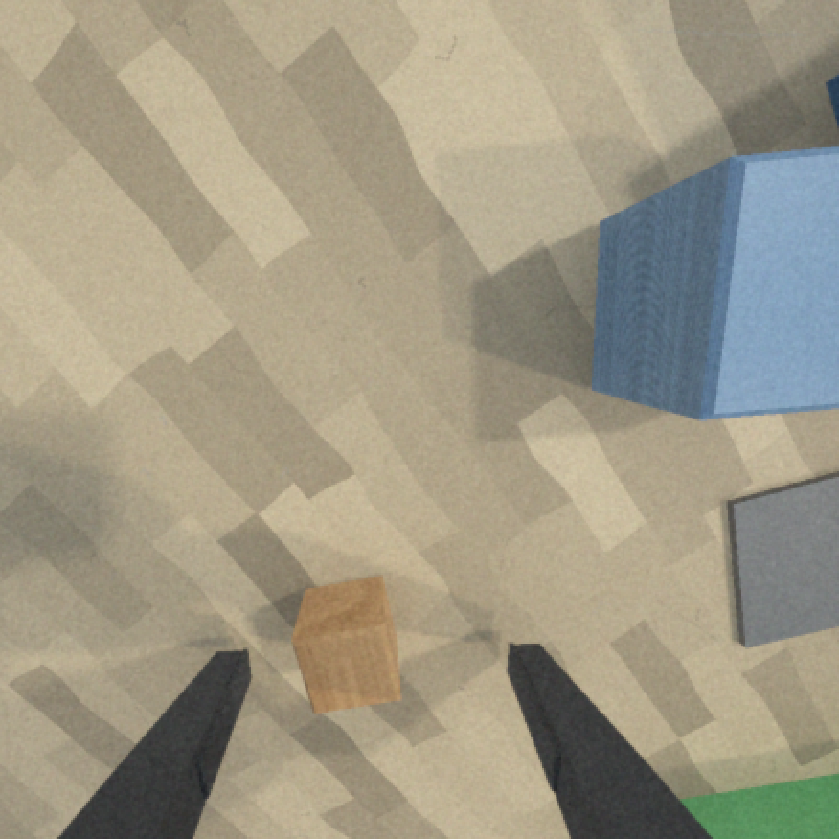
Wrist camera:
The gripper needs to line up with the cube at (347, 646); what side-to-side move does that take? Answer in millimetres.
left 8
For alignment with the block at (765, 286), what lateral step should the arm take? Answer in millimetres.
right 63
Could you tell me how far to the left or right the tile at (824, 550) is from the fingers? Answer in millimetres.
right 133
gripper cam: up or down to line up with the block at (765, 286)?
up
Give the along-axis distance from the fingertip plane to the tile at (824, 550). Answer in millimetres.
7
